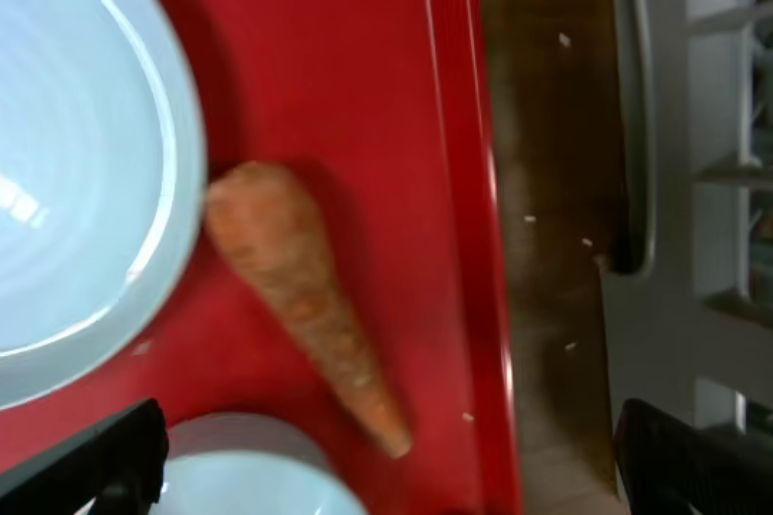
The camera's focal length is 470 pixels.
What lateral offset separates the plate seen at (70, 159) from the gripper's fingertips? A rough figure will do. 0.11 m left
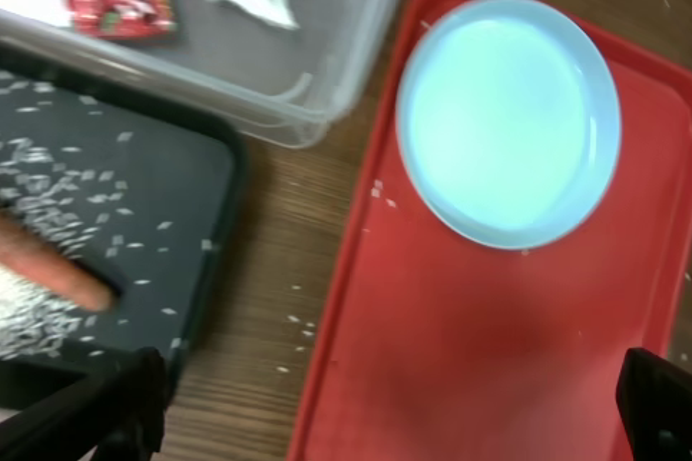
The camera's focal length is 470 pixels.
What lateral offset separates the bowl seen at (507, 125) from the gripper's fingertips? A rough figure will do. 0.09 m right
